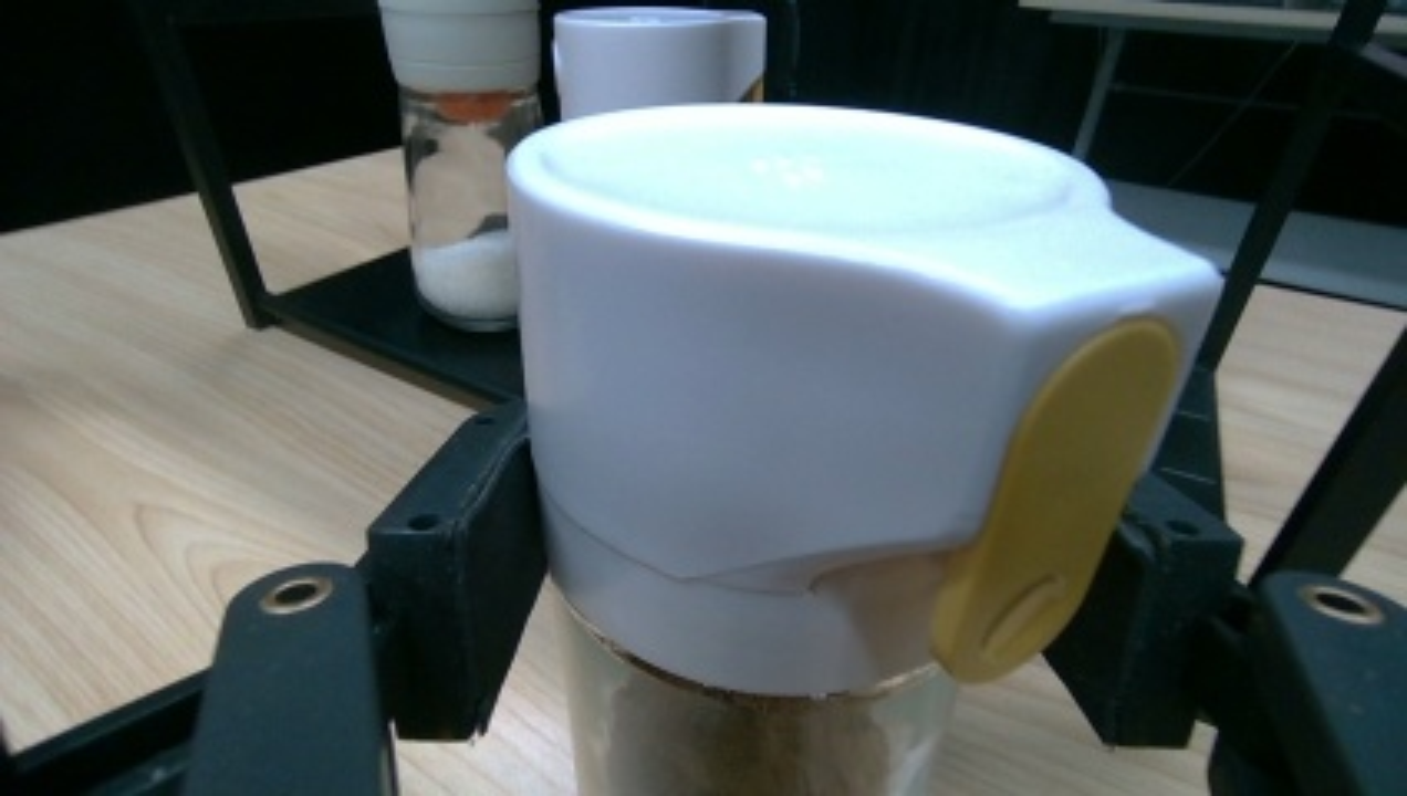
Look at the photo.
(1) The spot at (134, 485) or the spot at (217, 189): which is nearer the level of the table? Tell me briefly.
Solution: The one that's lower is the spot at (134, 485).
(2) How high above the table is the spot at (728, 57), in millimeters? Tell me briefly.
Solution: The spot at (728, 57) is 129 mm above the table.
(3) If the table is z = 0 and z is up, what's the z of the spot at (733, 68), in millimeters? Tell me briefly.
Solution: Relative to the table, the height of the spot at (733, 68) is 126 mm.
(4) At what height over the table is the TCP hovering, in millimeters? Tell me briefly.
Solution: The tool tip's height over the table is 92 mm.
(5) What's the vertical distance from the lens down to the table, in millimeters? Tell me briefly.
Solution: The lens's height over the table is 156 mm.
